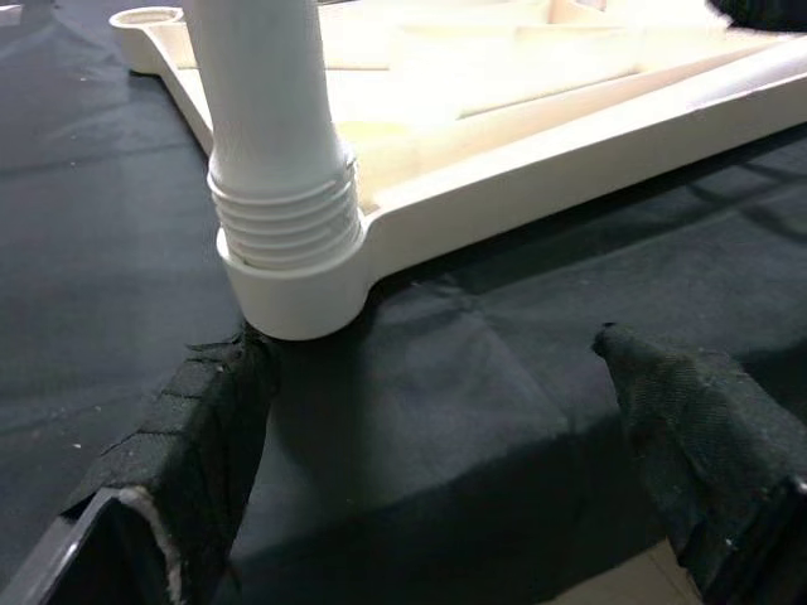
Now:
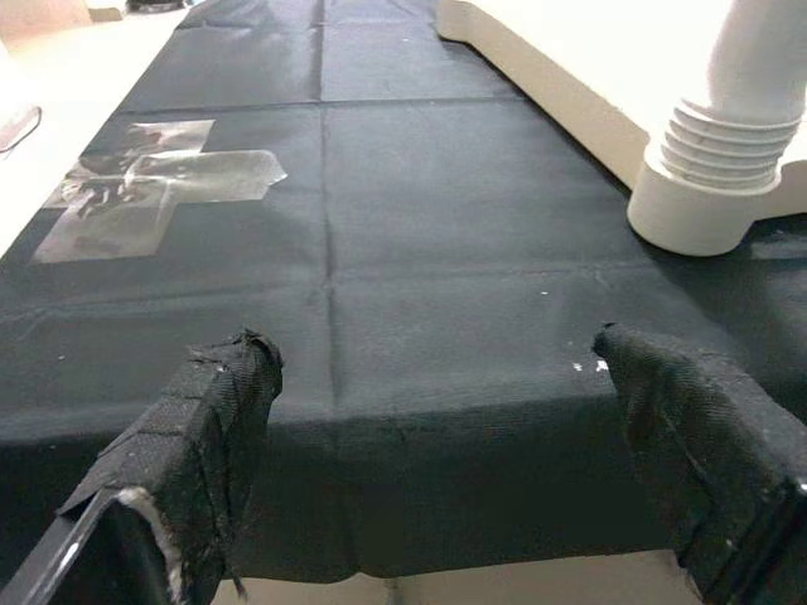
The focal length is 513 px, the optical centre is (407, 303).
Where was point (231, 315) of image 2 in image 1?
out of view
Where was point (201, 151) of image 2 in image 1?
out of view
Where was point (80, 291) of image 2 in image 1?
out of view
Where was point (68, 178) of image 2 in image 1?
out of view
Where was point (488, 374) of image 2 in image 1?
out of view
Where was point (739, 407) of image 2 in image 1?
on the gripper
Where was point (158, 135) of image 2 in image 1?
out of view
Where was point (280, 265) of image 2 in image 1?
out of view
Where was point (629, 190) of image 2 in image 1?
hidden
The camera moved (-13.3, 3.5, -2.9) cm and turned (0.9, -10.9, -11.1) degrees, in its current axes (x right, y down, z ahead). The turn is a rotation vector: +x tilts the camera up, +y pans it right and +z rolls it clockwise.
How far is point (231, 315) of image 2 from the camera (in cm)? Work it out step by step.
In image 1: out of view, so can't triangulate
Depth: about 20.3 cm
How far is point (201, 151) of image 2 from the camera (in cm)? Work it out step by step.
In image 1: out of view, so can't triangulate
Depth: about 30.5 cm
